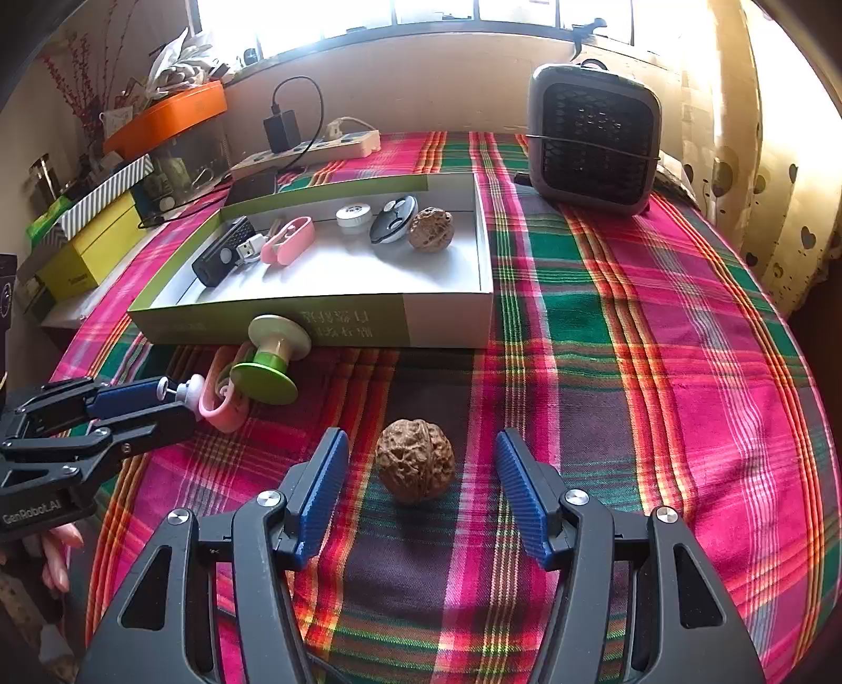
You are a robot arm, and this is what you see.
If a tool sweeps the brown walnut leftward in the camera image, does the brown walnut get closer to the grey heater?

No.

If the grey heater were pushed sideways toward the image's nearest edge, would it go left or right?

Right.

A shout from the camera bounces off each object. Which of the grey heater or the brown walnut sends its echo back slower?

The grey heater.

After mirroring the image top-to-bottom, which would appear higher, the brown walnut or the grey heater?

The brown walnut.

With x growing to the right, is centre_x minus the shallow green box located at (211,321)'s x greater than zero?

Yes.

